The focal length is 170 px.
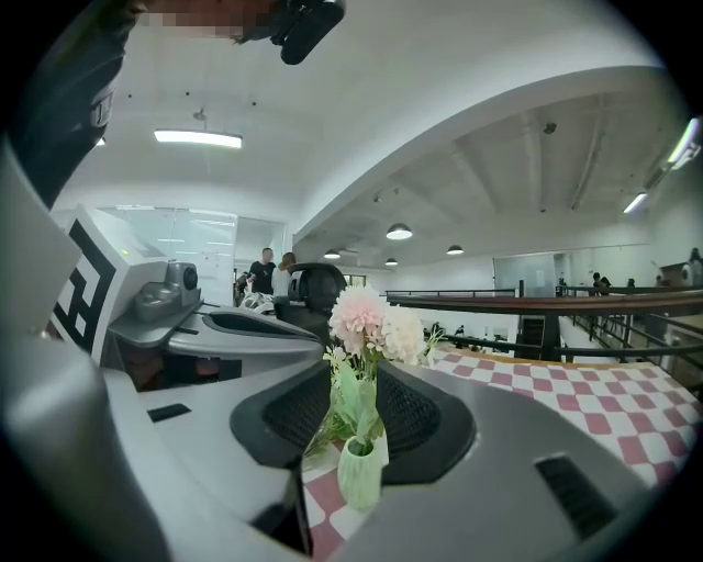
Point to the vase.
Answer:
(359, 474)

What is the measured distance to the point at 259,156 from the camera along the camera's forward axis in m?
2.578

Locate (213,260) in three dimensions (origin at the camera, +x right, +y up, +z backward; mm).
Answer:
(-2526, 352, -2491)

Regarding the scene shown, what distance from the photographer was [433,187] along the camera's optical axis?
11.978 ft

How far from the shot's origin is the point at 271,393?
0.058 meters

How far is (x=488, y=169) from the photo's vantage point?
8.697ft

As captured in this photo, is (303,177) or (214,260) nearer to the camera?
(214,260)

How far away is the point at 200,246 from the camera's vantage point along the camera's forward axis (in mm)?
2369

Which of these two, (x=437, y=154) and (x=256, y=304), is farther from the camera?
(x=437, y=154)

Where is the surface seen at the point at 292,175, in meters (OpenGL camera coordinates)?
(-1.344, 2.358, -3.244)

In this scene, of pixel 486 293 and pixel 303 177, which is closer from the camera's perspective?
pixel 303 177

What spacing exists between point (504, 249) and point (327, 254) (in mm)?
6174

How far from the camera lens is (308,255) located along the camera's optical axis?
220.61 inches

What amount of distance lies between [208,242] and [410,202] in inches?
195.98

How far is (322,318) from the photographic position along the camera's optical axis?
2.152 ft

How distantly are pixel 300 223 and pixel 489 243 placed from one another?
6030 mm

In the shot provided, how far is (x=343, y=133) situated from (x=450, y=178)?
9.007 ft

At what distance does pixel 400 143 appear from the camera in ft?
3.799
